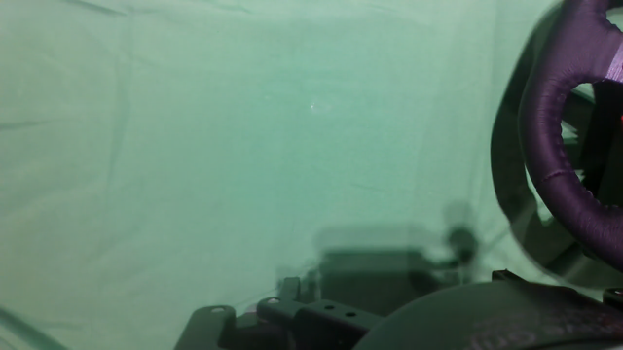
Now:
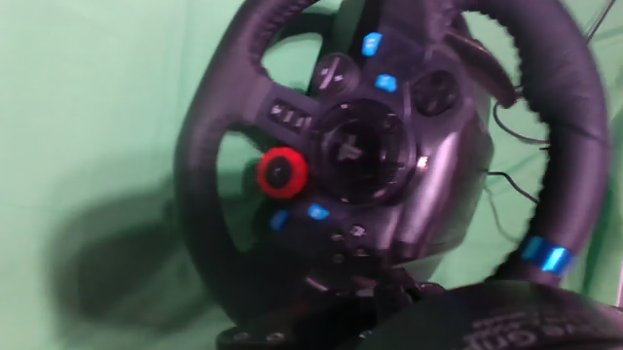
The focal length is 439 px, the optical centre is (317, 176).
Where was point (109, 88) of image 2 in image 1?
[432, 81]
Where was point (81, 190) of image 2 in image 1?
[409, 171]
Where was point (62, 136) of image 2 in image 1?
[395, 125]
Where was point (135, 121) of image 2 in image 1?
[453, 107]
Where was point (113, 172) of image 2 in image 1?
[435, 155]
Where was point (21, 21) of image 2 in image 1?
[366, 32]
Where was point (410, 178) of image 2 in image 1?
out of view
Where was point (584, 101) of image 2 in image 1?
out of view
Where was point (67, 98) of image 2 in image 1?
[399, 92]
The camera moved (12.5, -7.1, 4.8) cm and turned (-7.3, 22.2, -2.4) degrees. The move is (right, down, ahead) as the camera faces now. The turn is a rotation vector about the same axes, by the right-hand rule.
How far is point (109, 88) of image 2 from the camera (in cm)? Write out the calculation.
Same point in image 1: (432, 81)
Lens distortion: small
With the camera's turn undone = (432, 81) rotated by (7.3, -22.2, 2.4) degrees = (265, 25)
Disparity in x = 265 - 109 = 156 px
Pixels from centre = 265 - 317 = -52 px
Depth = (focal length * move right - pixels from centre * move ahead) / disparity = (439 * 12.5 - (-52) * 4.8) / 156 = (5487.5 - (-249.6)) / 156 = 5737.1 / 156 = 36.8 cm
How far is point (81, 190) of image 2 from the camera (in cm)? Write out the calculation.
Same point in image 1: (409, 171)
Lens distortion: small
With the camera's turn undone = (409, 171) rotated by (7.3, -22.2, 2.4) degrees = (238, 114)
Disparity in x = 238 - 81 = 157 px
Pixels from centre = 238 - 317 = -79 px
Depth = (focal length * move right - pixels from centre * move ahead) / disparity = (439 * 12.5 - (-79) * 4.8) / 157 = (5487.5 - (-379.2)) / 157 = 5866.7 / 157 = 37.4 cm
